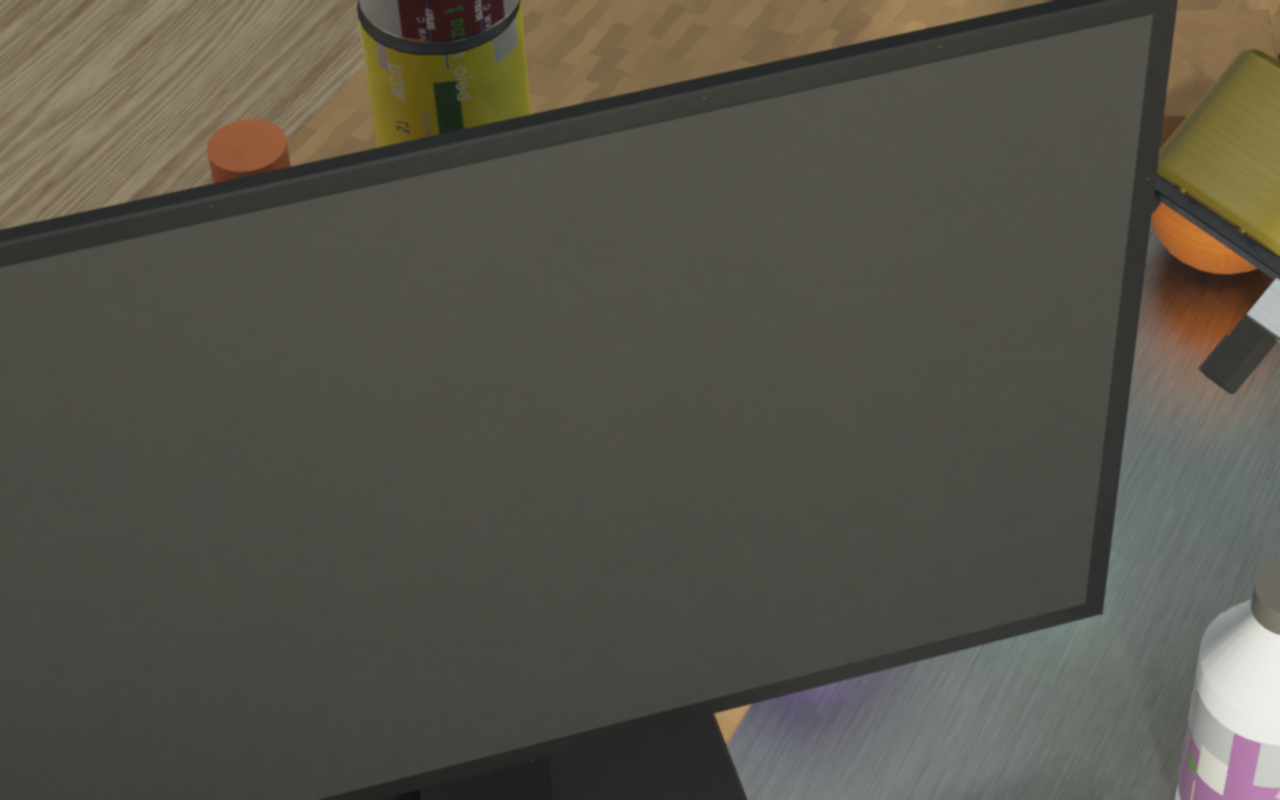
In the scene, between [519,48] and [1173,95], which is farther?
[1173,95]

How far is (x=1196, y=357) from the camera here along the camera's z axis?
1.386 m

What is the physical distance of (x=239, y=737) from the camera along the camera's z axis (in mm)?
1079

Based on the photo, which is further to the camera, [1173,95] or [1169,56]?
[1173,95]

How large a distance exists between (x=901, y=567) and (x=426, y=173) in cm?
31.0

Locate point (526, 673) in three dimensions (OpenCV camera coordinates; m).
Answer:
(-0.045, 0.108, 1.102)

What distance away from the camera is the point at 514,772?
116.1 centimetres

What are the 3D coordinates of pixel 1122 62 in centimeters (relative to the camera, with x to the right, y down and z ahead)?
(16.6, -11.6, 96.1)

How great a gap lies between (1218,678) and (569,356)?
0.312 metres

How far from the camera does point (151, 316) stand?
3.008ft

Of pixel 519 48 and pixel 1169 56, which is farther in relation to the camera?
pixel 519 48

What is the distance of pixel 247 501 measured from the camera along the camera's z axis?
0.990m

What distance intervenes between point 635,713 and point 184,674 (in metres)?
0.195

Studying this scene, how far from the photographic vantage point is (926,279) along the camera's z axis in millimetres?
1009

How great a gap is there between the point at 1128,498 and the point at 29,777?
541 mm

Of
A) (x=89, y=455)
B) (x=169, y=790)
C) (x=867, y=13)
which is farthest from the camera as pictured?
(x=867, y=13)

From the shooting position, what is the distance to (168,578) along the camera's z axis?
1.006 metres

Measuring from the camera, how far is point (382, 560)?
1.032 m

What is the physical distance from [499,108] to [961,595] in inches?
10.80

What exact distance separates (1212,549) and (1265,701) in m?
0.206

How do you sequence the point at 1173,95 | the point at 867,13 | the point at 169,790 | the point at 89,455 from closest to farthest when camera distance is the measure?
the point at 89,455 < the point at 169,790 < the point at 1173,95 < the point at 867,13

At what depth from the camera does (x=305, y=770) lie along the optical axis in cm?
110.5

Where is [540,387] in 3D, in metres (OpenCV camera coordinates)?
(-0.035, -0.004, 0.991)
